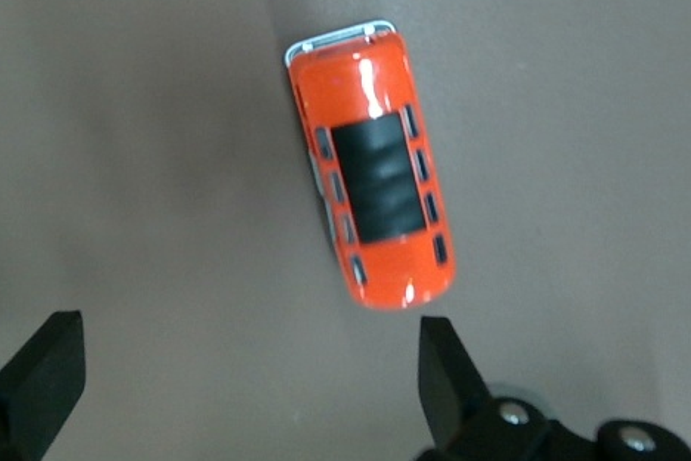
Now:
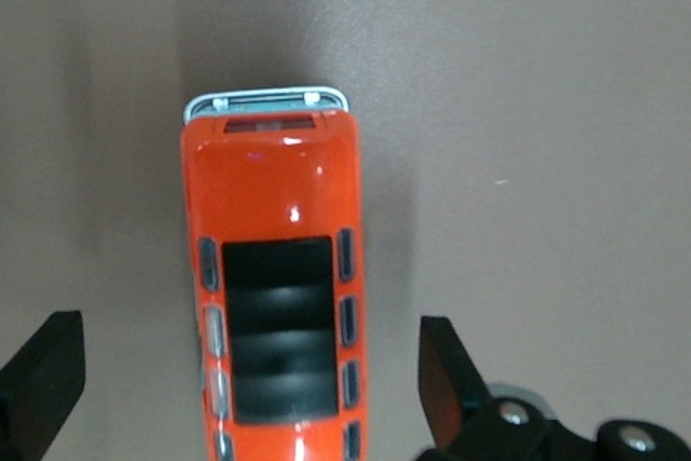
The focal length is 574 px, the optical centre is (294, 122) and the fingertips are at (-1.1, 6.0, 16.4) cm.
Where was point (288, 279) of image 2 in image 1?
[376, 144]
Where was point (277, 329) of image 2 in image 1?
[376, 178]
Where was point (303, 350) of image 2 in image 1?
[396, 189]
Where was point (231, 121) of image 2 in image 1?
[319, 52]
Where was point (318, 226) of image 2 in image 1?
[389, 106]
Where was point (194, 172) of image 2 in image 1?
[302, 87]
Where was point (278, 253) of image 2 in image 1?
[366, 128]
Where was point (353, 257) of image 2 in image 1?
[416, 123]
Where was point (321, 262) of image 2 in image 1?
[395, 129]
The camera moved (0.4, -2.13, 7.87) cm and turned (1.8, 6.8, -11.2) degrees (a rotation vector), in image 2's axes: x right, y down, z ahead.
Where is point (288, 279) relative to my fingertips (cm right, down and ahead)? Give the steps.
Match in image 1: (376, 144)
Lens distortion: small
Corrected for the turn = (376, 144) rotated by (-1.8, -6.8, 11.2) degrees = (300, 171)
Disparity in y = 171 - 279 = -108 px
Pixels from centre = 171 - 122 = 49 px
Depth = (focal length · move down - pixels from centre · move ahead) / disparity = (574 · (-2.13) - 49 · 7.87) / (-108) = (-1222.62 - 385.63) / (-108) = -1608.25 / (-108) = 14.9 cm
Right of the camera = (x - centre x) · depth / focal length = (288 - 294) · 14.9 / 574 = -0.2 cm
Down from the camera = (y - centre y) · depth / focal length = (279 - 122) · 14.9 / 574 = 4.1 cm
From the fingertips = (right, down, depth) - fingertips = (-0.2, 4.1, 14.9) - (-1.1, 6.0, 16.4) = (0.9, -1.9, -1.5) cm
If I closed now, would that point be between the fingertips? no
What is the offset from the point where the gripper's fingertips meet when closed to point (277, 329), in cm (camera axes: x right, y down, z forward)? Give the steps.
Match in image 1: (376, 178)
Lens distortion: small
Corrected for the turn = (376, 178) rotated by (-1.8, -6.8, 11.2) degrees = (294, 204)
Disparity in y = 204 - 329 = -125 px
Pixels from centre = 204 - 122 = 82 px
Depth = (focal length · move down - pixels from centre · move ahead) / disparity = (574 · (-2.13) - 82 · 7.87) / (-125) = (-1222.62 - 645.34) / (-125) = -1867.96 / (-125) = 14.9 cm
Right of the camera = (x - centre x) · depth / focal length = (277 - 294) · 14.9 / 574 = -0.4 cm
Down from the camera = (y - centre y) · depth / focal length = (329 - 122) · 14.9 / 574 = 5.4 cm
From the fingertips = (right, down, depth) - fingertips = (-0.4, 5.4, 14.9) - (-1.1, 6.0, 16.4) = (0.7, -0.6, -1.5) cm
If I closed now, would that point be between the fingertips? yes
